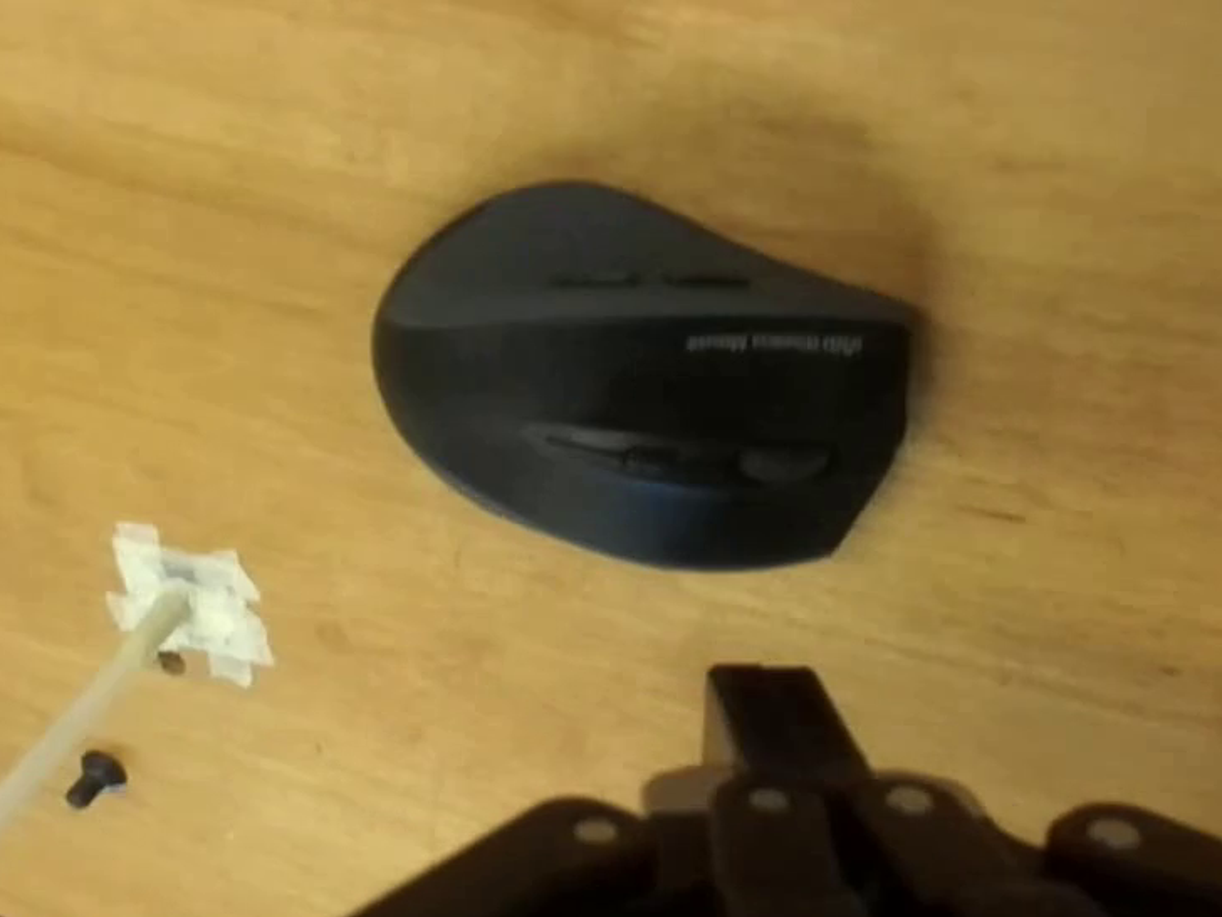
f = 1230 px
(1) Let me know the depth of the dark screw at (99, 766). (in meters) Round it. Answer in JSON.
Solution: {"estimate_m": 0.38}
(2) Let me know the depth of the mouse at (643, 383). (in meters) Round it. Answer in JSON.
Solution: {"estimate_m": 0.21}
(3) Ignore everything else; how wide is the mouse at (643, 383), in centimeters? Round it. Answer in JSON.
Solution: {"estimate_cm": 6}
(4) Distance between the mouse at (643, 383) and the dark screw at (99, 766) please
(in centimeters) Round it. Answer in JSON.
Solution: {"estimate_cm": 25}
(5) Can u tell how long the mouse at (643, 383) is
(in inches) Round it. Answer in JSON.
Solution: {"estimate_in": 4}
